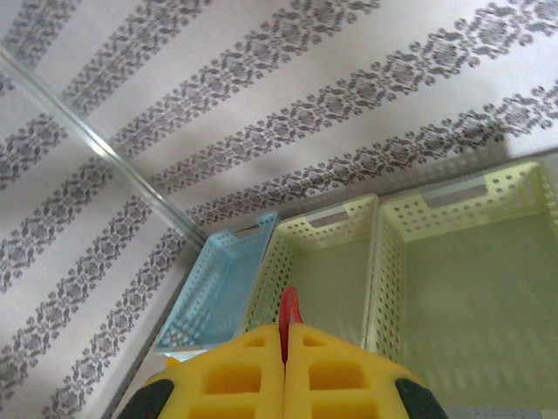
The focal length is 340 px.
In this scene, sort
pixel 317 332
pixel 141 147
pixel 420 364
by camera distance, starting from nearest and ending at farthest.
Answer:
pixel 317 332
pixel 420 364
pixel 141 147

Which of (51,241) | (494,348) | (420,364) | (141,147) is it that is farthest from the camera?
(141,147)

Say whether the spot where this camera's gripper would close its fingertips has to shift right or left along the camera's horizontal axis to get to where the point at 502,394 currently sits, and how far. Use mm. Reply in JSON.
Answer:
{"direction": "right", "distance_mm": 223}

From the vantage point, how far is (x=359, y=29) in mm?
484

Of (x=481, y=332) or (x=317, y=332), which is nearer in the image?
(x=317, y=332)

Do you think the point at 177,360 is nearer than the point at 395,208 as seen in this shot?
No

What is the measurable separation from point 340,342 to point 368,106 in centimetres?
54.4

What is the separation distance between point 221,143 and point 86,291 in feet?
1.485

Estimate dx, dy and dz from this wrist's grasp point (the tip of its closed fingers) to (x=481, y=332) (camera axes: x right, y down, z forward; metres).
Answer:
(0.232, 0.101, 0.296)

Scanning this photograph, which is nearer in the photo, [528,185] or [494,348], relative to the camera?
[494,348]

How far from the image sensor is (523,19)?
1.362 feet

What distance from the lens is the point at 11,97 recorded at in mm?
725

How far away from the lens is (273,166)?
0.733 m

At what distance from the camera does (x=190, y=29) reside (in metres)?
0.565

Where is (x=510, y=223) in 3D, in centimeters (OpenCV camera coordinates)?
(31.5, 1.3, 46.2)

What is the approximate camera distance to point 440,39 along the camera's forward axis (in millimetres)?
460

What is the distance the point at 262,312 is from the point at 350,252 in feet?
0.606

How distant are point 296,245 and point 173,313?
10.91 inches

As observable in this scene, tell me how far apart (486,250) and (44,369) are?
827 millimetres

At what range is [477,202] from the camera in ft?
1.529

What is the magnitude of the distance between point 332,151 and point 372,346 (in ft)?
1.260

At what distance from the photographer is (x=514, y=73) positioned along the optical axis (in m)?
0.460

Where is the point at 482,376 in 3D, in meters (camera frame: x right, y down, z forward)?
(0.216, 0.173, 0.360)

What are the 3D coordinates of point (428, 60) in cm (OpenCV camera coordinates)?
(21.2, -21.7, 48.4)

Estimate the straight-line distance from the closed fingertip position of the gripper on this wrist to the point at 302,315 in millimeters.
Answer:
501

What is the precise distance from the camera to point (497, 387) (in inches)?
13.64

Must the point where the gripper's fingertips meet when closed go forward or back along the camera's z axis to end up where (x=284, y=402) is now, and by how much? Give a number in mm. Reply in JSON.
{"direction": "back", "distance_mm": 35}
